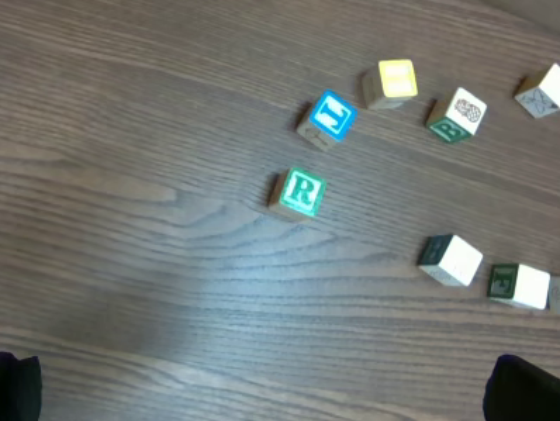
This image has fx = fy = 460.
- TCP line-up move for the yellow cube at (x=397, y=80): 12 centimetres to the right, then 1 centimetre up.
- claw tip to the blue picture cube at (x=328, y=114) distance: 28 centimetres.
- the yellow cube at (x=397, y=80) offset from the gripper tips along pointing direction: 30 centimetres.
